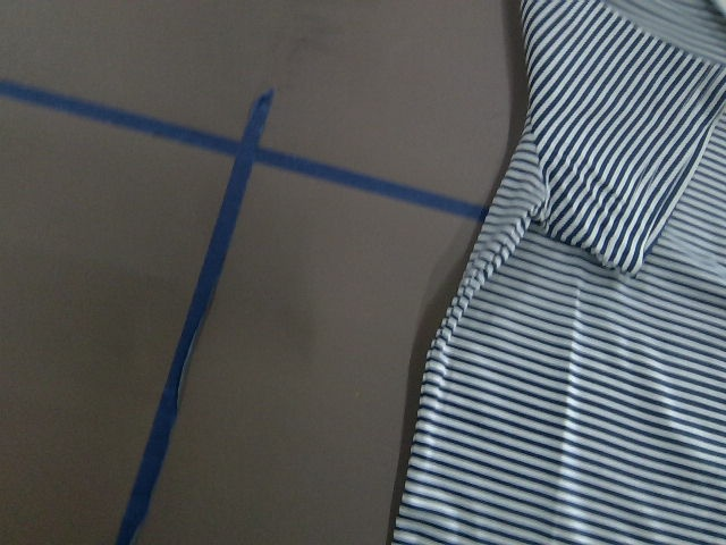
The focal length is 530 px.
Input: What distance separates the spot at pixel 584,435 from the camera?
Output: 11.8 in.
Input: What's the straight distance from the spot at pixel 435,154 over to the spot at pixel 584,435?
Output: 7.2 in.
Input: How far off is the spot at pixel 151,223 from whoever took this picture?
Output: 11.1 in.
